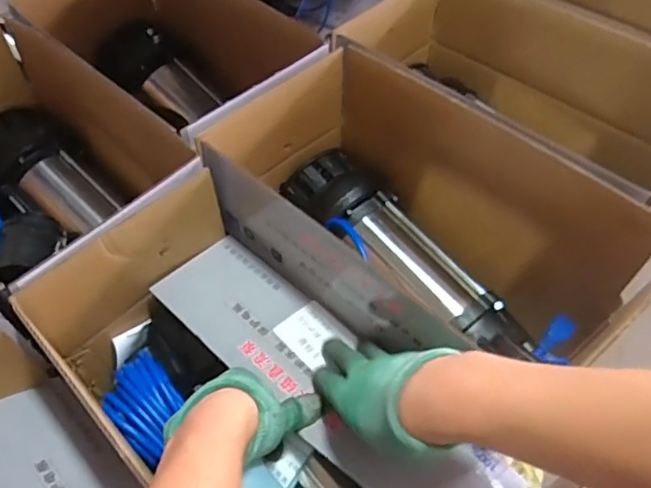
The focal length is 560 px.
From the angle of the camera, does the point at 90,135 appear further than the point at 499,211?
Yes

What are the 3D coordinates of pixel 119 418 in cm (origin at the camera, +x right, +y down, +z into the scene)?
(-20.3, 17.3, 53.8)

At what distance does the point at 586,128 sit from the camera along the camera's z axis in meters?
0.78

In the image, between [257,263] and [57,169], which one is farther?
[57,169]

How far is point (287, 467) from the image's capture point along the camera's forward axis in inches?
20.46

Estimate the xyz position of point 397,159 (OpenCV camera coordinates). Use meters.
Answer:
(0.093, -0.110, 0.738)

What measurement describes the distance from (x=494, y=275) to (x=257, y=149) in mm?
348

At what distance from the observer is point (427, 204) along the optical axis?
75.3 cm

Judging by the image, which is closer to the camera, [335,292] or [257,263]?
[335,292]

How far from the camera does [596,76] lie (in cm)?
73.4

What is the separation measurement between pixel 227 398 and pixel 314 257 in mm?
190

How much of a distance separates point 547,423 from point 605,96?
0.56m

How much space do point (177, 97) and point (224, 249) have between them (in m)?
0.34

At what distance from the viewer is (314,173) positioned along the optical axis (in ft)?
2.37

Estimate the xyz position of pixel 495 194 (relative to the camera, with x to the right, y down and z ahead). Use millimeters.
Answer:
(196, -57, 665)

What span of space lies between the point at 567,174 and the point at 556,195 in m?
0.04

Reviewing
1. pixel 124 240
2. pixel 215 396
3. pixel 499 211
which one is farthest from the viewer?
pixel 499 211

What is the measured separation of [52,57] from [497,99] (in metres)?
0.62

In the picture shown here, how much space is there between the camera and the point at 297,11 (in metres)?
1.14

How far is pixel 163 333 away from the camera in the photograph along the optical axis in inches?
24.31

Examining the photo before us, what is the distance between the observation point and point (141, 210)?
1.725ft

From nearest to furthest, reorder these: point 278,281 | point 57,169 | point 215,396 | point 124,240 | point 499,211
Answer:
point 215,396 → point 124,240 → point 278,281 → point 499,211 → point 57,169

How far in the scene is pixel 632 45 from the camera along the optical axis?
683 millimetres
